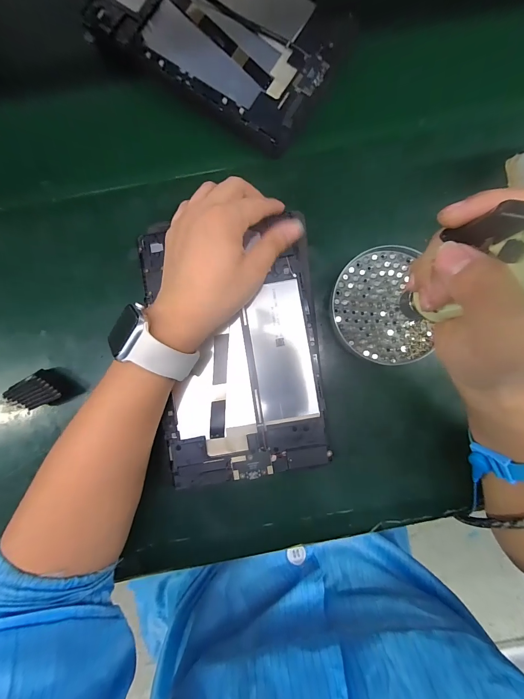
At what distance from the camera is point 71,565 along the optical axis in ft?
0.725

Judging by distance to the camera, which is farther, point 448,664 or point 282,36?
point 282,36

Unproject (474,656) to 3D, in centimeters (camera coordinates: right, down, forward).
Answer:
(13.8, 19.9, 19.8)

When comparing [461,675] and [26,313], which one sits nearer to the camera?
[461,675]

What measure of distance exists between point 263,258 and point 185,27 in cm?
26.3

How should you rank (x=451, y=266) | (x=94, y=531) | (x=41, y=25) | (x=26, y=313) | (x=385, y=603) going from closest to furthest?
(x=451, y=266) < (x=94, y=531) < (x=385, y=603) < (x=26, y=313) < (x=41, y=25)

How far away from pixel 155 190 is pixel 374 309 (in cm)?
25.0

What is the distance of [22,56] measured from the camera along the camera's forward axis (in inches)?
30.62

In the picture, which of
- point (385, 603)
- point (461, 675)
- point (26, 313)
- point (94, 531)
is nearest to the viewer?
point (461, 675)

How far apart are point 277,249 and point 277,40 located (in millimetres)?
223

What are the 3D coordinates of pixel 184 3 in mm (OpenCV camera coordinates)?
(-77, -344, 303)

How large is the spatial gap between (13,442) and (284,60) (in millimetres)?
471

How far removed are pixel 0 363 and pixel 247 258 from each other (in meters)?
0.278

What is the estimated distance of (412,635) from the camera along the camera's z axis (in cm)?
21.7

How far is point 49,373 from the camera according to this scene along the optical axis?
0.298 meters

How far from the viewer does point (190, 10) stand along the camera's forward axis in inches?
11.93

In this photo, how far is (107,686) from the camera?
20.0 cm

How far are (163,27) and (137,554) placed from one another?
1.727 feet

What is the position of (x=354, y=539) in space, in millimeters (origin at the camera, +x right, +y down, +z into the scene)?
(106, 218, 349)

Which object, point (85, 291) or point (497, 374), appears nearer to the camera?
point (497, 374)

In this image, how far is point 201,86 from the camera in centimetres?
30.2

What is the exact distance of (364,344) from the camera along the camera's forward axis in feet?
0.996

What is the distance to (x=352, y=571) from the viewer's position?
32.5 cm
